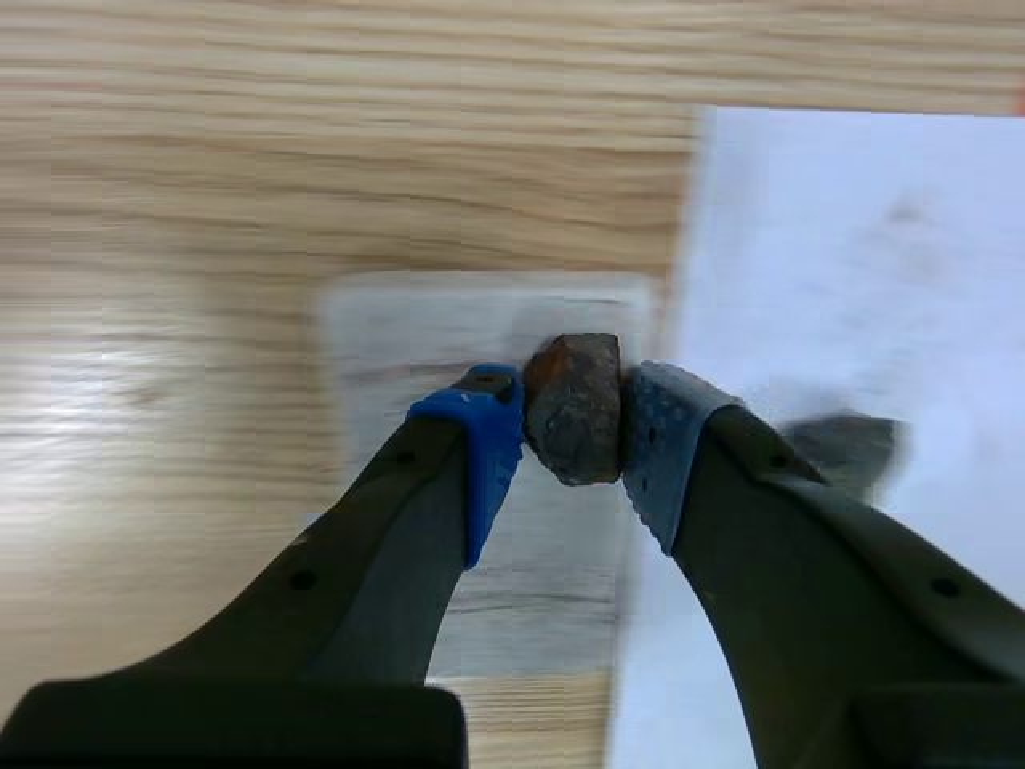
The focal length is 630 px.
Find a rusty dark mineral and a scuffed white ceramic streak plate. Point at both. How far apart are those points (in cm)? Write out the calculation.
Rusty dark mineral: pixel (570, 380), depth ≈ 12.7 cm
Scuffed white ceramic streak plate: pixel (532, 612), depth ≈ 14.3 cm
Offset in the image plane ≈ 5.3 cm
Depth offset = 14.3 - 12.7 = 1.6 cm
Distance = √(offset in the image plane² + depth offset²) = √(5.3² + 1.6²) = 5.5 cm
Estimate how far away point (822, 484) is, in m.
0.09
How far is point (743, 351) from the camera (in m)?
0.13
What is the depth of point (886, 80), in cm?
10.3
